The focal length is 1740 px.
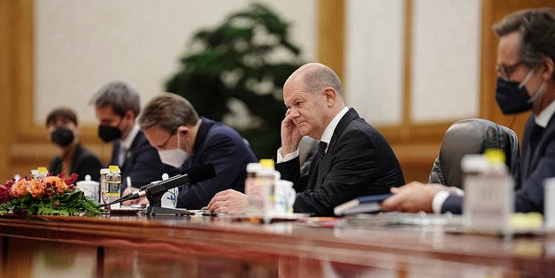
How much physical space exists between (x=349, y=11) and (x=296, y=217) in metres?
10.7

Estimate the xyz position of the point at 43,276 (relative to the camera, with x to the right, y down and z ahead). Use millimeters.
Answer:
(-842, 496, 6289)

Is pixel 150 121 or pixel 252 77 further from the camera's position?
pixel 252 77

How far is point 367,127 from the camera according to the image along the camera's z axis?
286 inches

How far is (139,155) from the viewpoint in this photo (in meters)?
11.3

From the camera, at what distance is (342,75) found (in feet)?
54.0

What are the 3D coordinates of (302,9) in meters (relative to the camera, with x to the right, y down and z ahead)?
(0.25, -1.28, 17.27)

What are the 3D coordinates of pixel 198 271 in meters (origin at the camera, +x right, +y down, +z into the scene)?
(-0.23, 0.38, 4.98)

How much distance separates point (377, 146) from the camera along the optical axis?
23.5 feet

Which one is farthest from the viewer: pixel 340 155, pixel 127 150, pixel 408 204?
pixel 127 150

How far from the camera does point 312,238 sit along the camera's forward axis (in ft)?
14.0

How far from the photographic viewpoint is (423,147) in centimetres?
1377

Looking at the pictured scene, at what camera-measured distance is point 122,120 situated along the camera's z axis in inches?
482

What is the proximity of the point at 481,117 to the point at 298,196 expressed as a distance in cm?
455

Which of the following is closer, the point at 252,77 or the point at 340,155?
the point at 340,155

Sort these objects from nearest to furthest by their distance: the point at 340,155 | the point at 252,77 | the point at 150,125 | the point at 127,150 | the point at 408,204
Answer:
1. the point at 408,204
2. the point at 340,155
3. the point at 150,125
4. the point at 127,150
5. the point at 252,77

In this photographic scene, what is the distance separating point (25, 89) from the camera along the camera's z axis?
16.3m

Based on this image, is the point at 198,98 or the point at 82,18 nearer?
the point at 198,98

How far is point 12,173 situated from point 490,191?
12.3 meters

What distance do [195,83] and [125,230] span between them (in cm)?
851

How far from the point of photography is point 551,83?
534cm

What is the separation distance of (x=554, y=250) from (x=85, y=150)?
9.40m

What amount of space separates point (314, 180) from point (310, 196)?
1052 millimetres
